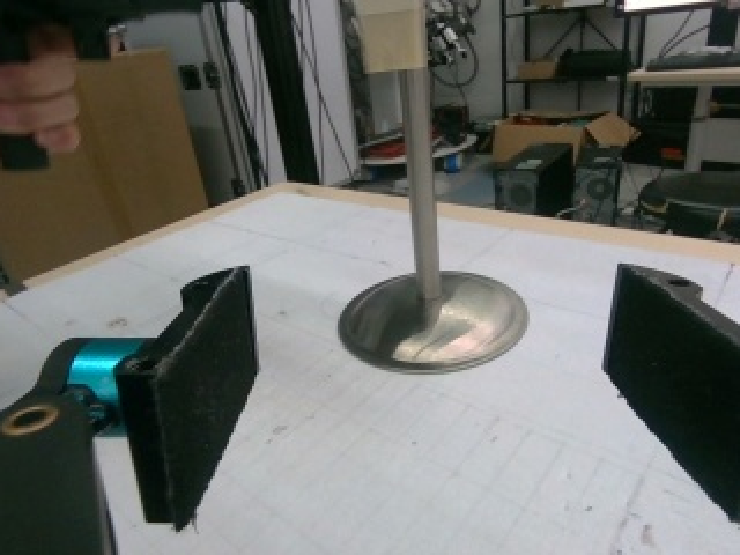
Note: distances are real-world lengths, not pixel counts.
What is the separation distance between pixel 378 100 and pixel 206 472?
3.573 metres

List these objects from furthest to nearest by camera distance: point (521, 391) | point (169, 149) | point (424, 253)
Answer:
1. point (169, 149)
2. point (424, 253)
3. point (521, 391)

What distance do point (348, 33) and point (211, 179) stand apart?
47.05 inches

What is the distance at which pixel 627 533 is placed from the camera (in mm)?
219

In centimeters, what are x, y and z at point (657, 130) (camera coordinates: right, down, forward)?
(139.2, -71.1, 239.0)

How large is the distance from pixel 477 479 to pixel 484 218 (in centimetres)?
37.2

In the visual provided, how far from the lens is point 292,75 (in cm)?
153.4

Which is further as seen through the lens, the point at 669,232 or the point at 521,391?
the point at 669,232

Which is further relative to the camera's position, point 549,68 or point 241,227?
point 549,68

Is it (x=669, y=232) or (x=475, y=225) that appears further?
(x=669, y=232)

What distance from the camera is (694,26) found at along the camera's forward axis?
97.85 inches

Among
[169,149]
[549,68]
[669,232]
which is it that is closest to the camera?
[669,232]

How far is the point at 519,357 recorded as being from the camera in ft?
1.115

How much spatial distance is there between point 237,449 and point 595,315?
26.7cm

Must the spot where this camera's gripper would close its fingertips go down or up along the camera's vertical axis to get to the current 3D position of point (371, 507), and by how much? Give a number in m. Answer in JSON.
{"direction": "down", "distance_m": 0.108}

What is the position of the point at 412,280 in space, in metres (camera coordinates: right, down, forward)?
(0.038, 0.003, 0.441)

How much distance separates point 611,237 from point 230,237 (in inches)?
17.07

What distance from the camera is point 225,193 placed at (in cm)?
244.2

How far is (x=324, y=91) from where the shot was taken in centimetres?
255.4

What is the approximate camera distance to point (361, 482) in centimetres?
26.3

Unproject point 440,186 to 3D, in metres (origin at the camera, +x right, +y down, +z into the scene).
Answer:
(0.412, -0.533, 2.926)

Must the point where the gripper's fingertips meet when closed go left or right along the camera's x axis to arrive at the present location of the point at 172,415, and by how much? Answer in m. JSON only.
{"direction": "left", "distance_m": 0.037}

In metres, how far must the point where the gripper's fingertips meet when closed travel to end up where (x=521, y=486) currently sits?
0.179

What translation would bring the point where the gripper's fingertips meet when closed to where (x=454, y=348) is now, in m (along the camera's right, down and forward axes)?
(0.048, 0.043, 0.238)

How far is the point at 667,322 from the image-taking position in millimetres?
84

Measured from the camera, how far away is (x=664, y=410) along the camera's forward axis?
0.279ft

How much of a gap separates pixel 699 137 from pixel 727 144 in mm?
90
